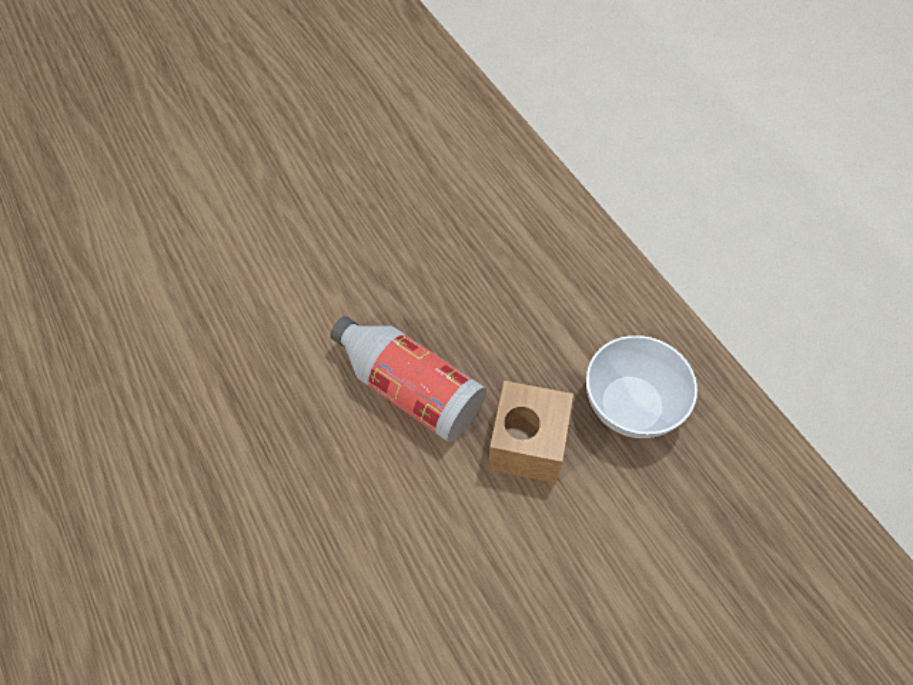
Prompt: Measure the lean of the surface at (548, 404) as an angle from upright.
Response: 90°

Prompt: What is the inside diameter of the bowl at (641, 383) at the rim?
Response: 10 centimeters

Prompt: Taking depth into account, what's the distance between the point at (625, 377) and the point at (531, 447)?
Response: 16 centimeters

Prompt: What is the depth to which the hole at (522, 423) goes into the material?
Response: 3 centimeters

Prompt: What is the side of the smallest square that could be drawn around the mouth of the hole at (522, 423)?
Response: 3 centimeters

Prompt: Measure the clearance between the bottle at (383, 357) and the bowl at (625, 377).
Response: 10 centimeters

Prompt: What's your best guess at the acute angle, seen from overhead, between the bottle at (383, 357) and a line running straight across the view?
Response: 37°

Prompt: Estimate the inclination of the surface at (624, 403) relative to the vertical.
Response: 90°

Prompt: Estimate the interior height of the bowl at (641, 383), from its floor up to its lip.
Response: 5 centimeters

